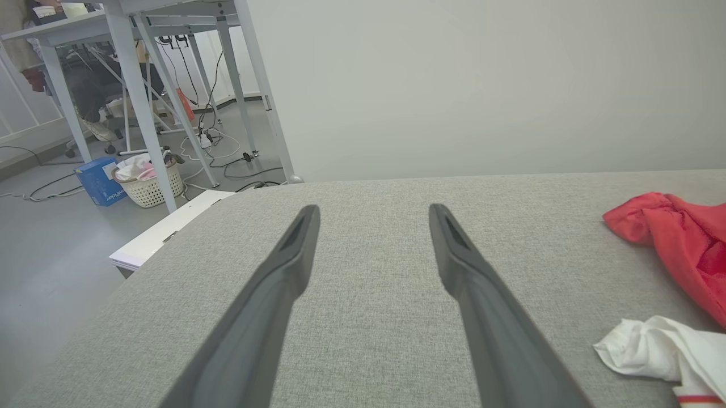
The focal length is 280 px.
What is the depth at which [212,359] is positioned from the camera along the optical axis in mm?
53

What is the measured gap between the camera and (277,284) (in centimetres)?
7.1

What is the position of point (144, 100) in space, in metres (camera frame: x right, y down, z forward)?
(-0.705, -0.304, 0.870)

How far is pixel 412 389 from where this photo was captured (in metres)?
0.174

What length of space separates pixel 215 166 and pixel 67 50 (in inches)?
45.95

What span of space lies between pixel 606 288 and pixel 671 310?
1.62 inches

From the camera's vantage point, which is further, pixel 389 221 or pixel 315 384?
pixel 389 221

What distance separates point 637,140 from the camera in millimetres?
530

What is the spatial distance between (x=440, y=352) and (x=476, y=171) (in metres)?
0.513

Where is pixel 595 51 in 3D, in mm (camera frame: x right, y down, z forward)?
(408, -252, 470)

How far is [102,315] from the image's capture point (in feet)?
0.897

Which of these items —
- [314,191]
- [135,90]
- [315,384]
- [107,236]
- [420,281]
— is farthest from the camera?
[107,236]

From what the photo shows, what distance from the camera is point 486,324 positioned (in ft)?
0.204

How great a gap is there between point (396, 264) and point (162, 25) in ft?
4.719

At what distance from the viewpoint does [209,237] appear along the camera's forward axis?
1.170ft

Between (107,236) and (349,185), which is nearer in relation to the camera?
(349,185)

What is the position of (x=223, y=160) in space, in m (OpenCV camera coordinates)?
(-0.826, -0.206, 1.628)

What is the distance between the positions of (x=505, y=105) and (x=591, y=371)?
498 mm

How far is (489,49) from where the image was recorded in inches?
19.70

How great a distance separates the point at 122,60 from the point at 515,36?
1.047 metres

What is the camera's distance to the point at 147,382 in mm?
200

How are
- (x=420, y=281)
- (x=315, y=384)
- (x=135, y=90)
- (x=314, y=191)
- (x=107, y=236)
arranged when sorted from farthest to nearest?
(x=107, y=236) > (x=135, y=90) > (x=314, y=191) > (x=420, y=281) > (x=315, y=384)
